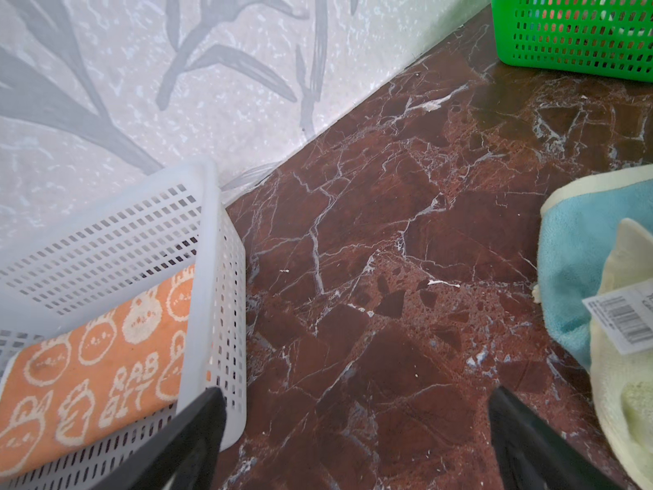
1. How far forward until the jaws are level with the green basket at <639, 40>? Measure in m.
That'd be 0.245 m.
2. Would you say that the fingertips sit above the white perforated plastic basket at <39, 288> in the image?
No.
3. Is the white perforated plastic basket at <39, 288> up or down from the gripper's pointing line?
Go down.
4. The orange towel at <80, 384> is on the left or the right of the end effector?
Hmm, left.
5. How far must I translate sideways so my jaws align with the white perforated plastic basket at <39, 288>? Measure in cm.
About 37.0 cm left, I think.
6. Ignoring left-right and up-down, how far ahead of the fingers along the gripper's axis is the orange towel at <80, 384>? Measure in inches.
5.3 in along the approach axis.
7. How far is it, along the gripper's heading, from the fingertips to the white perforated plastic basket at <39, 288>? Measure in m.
Approximately 0.212 m.
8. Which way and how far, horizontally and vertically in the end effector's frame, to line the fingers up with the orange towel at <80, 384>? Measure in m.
Move the gripper 0.278 m left and 0.155 m down.
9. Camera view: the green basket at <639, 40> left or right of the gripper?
I'm going with right.
